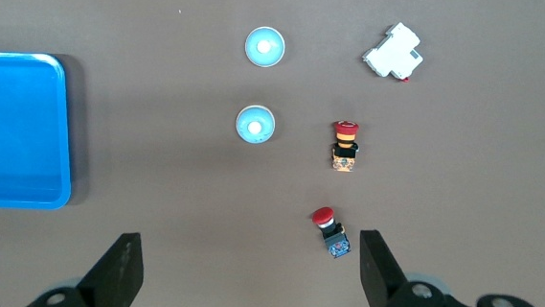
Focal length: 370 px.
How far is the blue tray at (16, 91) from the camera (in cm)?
63.0
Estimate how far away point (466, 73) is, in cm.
59.6
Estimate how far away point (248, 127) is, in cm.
58.6
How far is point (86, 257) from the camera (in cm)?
66.9
